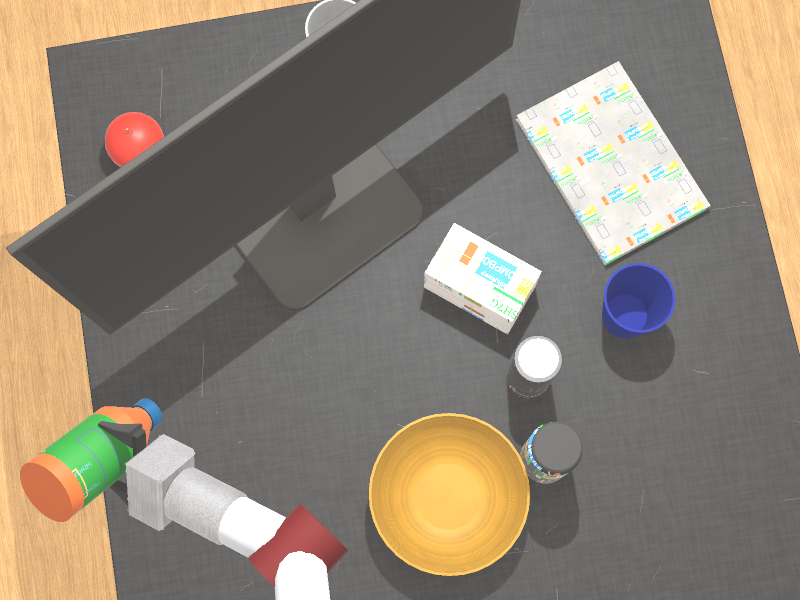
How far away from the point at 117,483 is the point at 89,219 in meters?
0.252

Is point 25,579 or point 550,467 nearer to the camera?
point 550,467

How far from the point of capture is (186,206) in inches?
49.14

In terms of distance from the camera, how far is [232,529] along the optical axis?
42.62 inches

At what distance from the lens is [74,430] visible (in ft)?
3.768

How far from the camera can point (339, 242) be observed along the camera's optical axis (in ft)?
5.143

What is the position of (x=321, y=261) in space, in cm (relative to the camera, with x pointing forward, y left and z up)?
(156.2, 9.8, 4.8)

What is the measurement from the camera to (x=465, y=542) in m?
1.483

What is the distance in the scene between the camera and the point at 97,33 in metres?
2.450

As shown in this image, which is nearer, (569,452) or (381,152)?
(569,452)

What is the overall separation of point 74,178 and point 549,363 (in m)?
0.656

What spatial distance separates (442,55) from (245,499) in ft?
1.789

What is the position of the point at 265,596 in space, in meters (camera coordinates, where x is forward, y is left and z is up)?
(1.484, 0.159, -0.351)

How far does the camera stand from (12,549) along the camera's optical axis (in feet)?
7.330

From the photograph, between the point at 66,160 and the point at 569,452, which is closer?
the point at 569,452

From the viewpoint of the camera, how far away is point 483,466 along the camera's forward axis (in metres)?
1.505

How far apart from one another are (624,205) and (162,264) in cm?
58.6
